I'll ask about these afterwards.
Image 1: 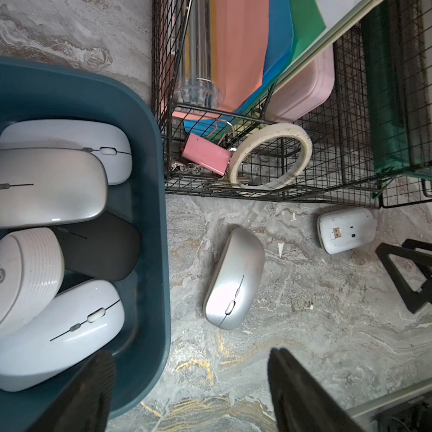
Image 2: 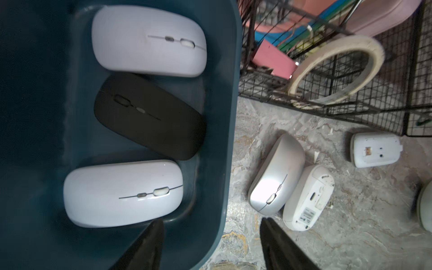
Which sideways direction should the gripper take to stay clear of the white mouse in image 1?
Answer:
right
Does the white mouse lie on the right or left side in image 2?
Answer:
left
